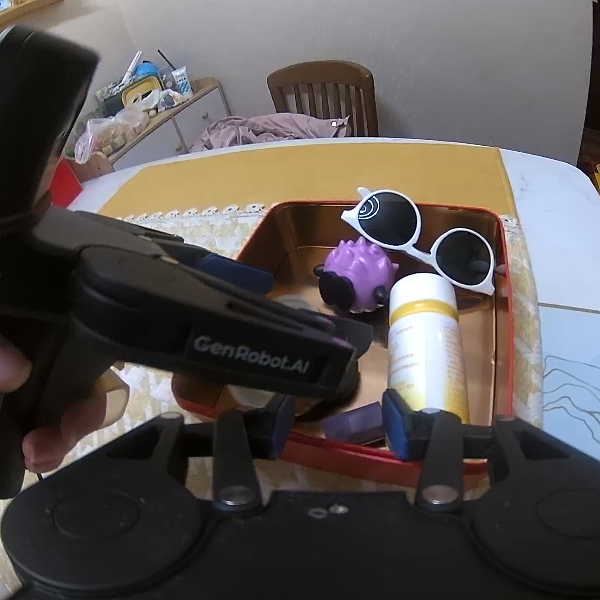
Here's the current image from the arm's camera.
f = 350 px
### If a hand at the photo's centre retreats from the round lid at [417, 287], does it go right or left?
left

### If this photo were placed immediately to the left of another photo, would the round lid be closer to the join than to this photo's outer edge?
yes

